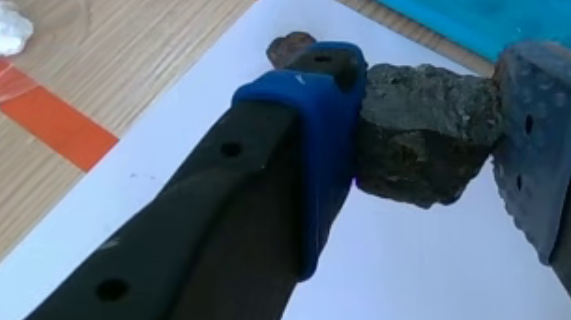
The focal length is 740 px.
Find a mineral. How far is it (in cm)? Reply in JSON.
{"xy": [414, 126], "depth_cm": 13.4}
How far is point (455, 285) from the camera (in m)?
0.285
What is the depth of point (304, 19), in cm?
35.9
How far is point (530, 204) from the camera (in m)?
0.132
